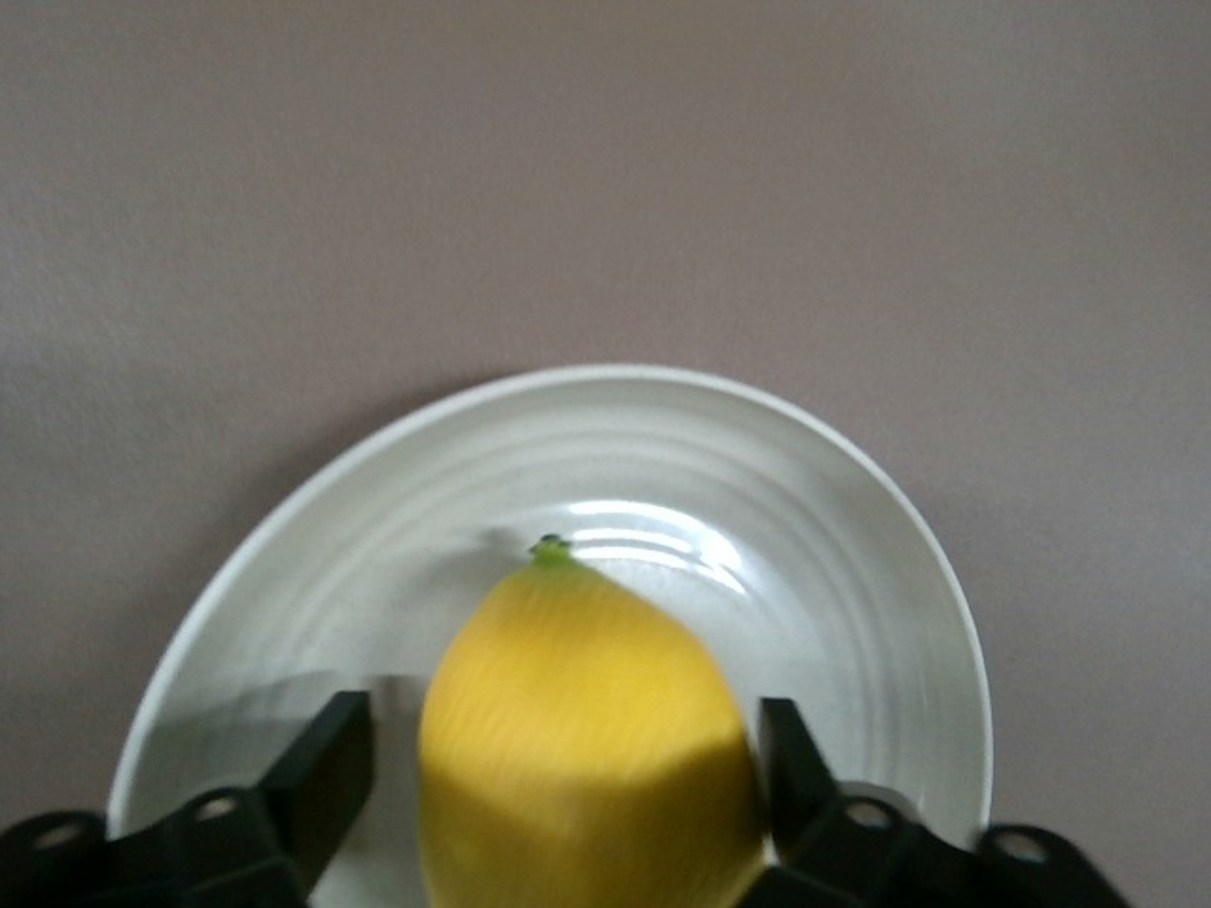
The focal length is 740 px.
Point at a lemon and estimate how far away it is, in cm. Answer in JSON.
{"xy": [585, 738], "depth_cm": 12.7}
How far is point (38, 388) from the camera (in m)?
0.14
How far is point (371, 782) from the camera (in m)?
0.15
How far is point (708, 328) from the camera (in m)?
0.19
